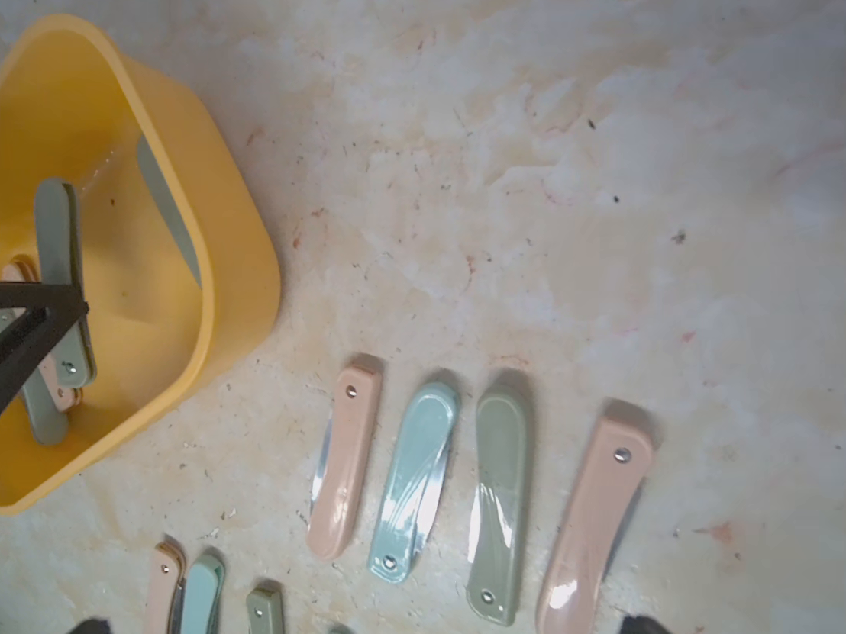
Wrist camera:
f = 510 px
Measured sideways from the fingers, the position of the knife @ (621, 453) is 0.10 m to the right.
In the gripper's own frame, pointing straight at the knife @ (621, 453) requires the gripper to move down.
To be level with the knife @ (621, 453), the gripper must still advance 0.10 m.
